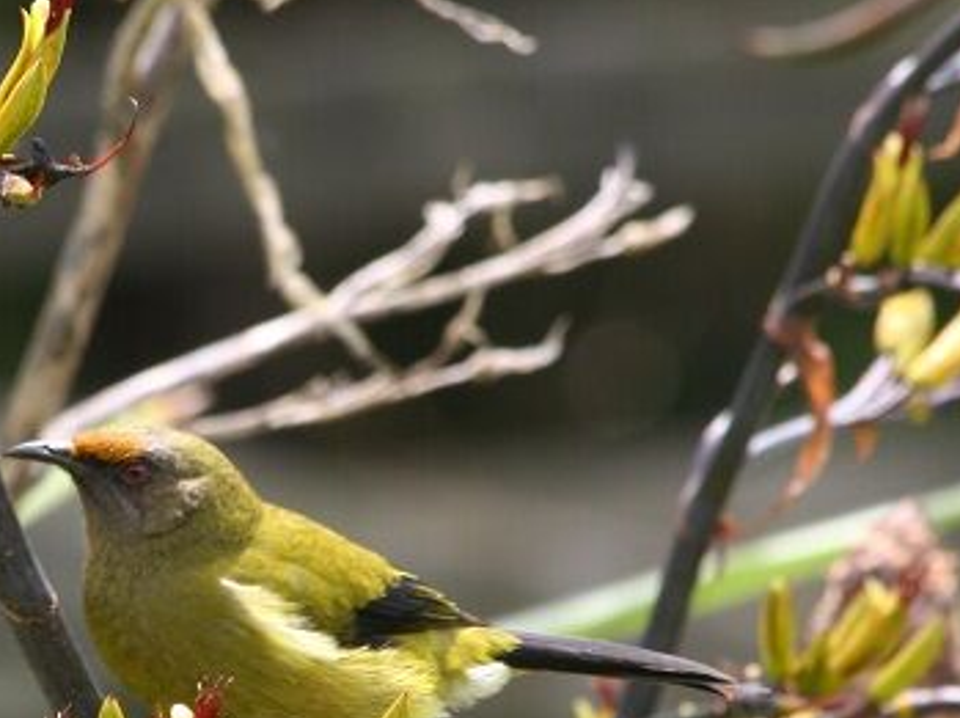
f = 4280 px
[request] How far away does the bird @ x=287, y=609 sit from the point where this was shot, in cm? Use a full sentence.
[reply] The bird @ x=287, y=609 is at a depth of 115.4 centimetres.
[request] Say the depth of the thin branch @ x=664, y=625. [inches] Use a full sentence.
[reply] The depth of the thin branch @ x=664, y=625 is 42.5 inches.
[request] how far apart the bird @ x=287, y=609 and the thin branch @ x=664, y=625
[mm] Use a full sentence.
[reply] The vector from the bird @ x=287, y=609 to the thin branch @ x=664, y=625 has a length of 120 millimetres.
